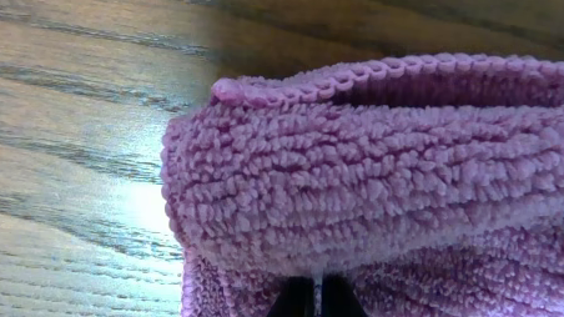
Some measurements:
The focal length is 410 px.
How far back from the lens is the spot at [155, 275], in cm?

Depth: 10.1 centimeters.

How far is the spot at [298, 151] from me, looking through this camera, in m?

Its depth is about 0.071 meters.

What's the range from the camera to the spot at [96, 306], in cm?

About 10.5 centimeters.

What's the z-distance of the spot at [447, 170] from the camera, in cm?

Estimated at 6.8 centimeters.

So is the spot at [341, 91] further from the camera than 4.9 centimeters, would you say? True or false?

true

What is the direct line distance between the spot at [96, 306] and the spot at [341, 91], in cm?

Straight line: 8.2 centimeters.

